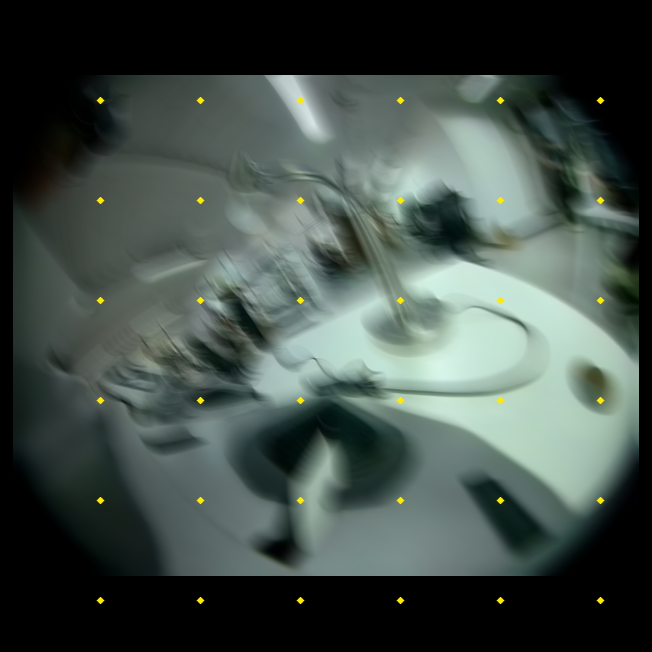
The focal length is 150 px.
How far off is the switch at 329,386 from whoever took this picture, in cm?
21.8 cm.
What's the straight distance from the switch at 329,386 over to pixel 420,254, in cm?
371.4 cm.
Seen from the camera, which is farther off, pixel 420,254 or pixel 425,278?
Pixel 420,254.
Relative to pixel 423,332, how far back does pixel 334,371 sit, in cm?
8.8 cm.
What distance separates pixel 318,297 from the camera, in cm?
344.0 cm.
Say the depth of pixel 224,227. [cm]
246.3 cm.
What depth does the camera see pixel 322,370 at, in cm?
32.2 cm.
